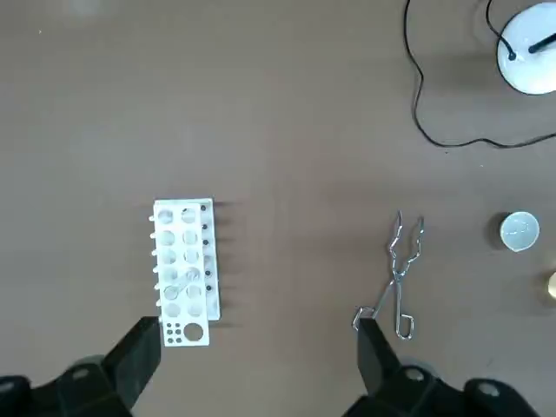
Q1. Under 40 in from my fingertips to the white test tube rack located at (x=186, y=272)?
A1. Yep

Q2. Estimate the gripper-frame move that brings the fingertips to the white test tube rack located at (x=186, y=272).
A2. 5.4 in left / 3.2 in down / 13.4 in forward

